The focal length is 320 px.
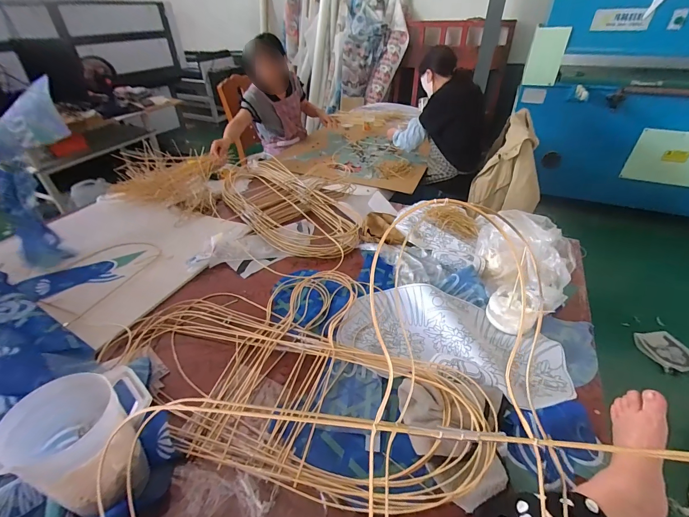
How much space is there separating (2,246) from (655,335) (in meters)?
2.853

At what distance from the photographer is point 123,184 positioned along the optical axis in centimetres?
137.8

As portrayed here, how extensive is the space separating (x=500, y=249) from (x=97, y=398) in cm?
94.9

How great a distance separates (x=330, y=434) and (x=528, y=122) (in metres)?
1.630

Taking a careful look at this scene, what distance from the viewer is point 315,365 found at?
2.313 feet

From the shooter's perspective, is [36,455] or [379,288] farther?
[379,288]

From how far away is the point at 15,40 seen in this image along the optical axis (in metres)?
1.765

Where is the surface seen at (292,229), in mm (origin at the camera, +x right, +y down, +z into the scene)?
(-186, -104, 1147)

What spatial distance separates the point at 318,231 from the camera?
3.756 feet

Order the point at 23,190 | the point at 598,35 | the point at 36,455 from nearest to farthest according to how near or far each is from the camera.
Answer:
1. the point at 36,455
2. the point at 23,190
3. the point at 598,35

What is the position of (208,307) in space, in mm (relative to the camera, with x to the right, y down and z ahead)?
(-379, 138, 899)

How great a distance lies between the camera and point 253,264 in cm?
101.5

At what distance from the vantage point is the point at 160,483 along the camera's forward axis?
0.560m

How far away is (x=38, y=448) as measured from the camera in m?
0.479

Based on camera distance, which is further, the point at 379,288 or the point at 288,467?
the point at 379,288

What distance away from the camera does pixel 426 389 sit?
63.0cm

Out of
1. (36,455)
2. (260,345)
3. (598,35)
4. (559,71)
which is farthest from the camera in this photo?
(559,71)

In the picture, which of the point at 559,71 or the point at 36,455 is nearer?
the point at 36,455

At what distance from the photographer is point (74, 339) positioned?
2.593 feet

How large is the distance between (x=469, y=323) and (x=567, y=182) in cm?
222.6

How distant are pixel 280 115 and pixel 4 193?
4.249ft

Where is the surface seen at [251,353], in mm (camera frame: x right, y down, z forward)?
(-216, 221, 749)

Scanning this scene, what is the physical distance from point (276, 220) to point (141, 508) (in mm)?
840
